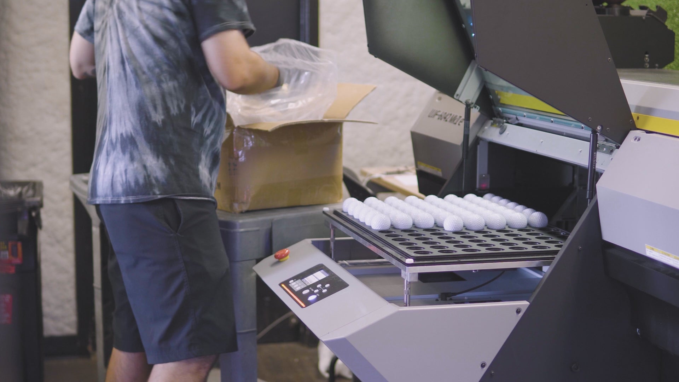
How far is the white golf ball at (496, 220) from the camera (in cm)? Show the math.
Opposite edges: (484, 220), (505, 220)
True size: about 4.7 cm
Size in pixels = 505 - 484 = 21 px
Focal length: about 1520 px
Depth = focal length * true size / size in pixels = 1520 * 4.7 / 21 = 340.2 cm
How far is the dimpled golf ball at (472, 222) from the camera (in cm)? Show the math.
Opposite edges: (462, 221), (484, 221)
True size: about 4.9 cm
Size in pixels = 484 - 462 = 22 px
Depth = focal length * true size / size in pixels = 1520 * 4.9 / 22 = 338.5 cm
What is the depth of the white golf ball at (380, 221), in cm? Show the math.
Opposite edges: (367, 224), (391, 224)
True size: about 5.3 cm
Size in pixels = 391 - 367 = 24 px
Depth = focal length * true size / size in pixels = 1520 * 5.3 / 24 = 335.7 cm
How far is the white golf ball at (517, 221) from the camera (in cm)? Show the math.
Opposite edges: (505, 219), (527, 219)
True size: about 4.8 cm
Size in pixels = 527 - 505 = 22 px
Depth = focal length * true size / size in pixels = 1520 * 4.8 / 22 = 331.6 cm
